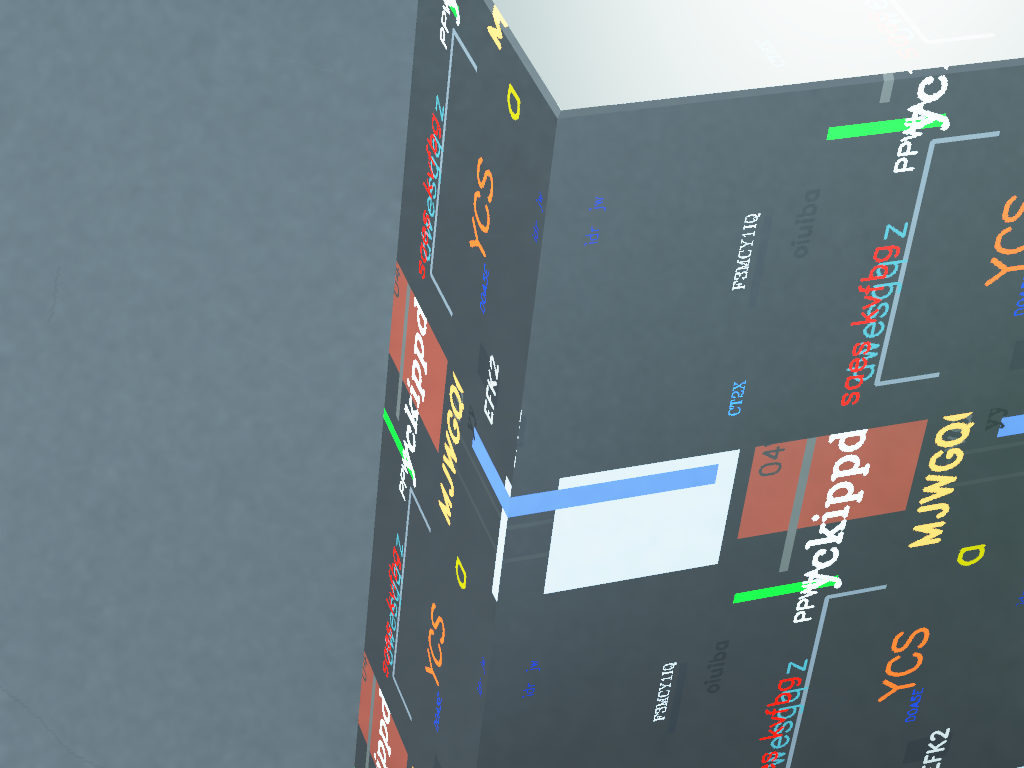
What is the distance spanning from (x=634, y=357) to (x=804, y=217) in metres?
0.034

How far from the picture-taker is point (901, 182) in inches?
16.21

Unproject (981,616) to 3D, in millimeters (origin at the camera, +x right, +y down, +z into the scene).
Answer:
(86, 42, 487)

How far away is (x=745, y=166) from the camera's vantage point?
39.9cm

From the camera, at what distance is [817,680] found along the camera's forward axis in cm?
48.3

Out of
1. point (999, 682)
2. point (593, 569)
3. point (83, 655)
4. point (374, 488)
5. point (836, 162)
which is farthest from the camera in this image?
point (374, 488)

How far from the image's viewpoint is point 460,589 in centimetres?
46.0

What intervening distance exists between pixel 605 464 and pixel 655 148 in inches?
2.41

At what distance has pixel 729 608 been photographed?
462mm

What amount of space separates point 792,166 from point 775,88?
0.015 m

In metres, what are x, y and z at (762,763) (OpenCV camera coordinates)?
(0.046, 0.070, 0.493)

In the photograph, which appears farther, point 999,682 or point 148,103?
point 148,103

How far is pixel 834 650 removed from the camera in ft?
1.571

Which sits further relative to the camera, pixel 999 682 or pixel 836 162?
pixel 999 682

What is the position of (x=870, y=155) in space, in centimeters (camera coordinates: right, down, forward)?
(5.4, -3.5, 40.6)

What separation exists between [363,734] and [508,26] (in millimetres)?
190

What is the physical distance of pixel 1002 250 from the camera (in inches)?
16.88

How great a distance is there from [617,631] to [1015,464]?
7.5cm

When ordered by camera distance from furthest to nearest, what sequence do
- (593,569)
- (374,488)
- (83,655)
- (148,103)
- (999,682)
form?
(148,103) > (374,488) > (83,655) > (999,682) > (593,569)

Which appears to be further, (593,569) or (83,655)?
(83,655)

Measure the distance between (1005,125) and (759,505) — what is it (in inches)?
3.08

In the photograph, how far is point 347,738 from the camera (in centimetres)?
59.7

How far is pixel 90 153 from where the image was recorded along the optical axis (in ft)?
2.506
